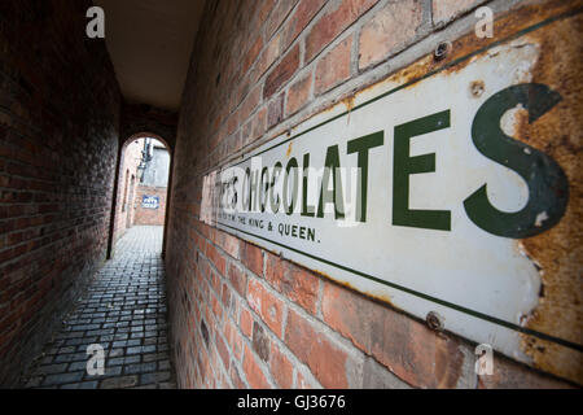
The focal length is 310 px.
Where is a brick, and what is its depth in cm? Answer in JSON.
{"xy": [394, 339], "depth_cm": 28.5}
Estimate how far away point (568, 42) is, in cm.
23.1
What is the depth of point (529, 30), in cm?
24.1
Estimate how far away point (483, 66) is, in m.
0.253
